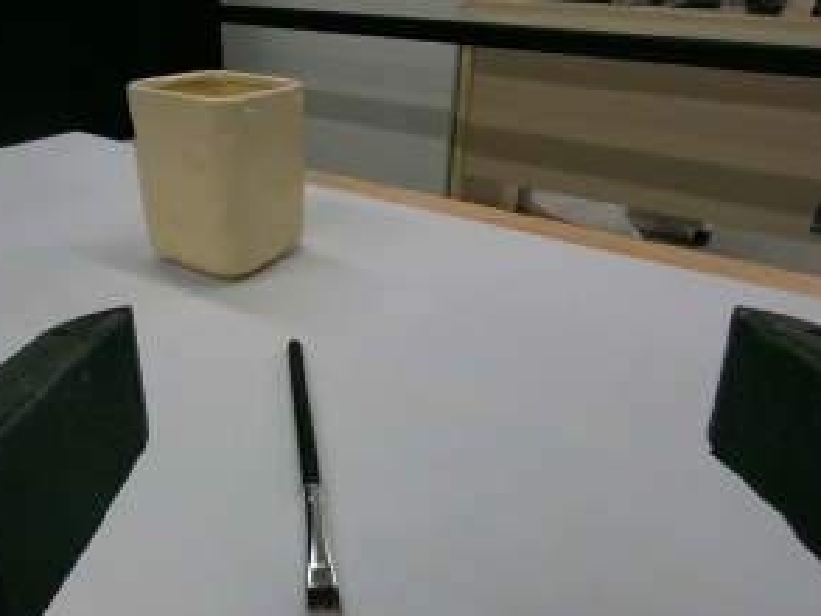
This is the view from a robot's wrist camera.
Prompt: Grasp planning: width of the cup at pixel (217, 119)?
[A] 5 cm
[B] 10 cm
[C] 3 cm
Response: [B] 10 cm

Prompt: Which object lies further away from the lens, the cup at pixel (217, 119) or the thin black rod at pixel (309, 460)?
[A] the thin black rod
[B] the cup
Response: [B] the cup

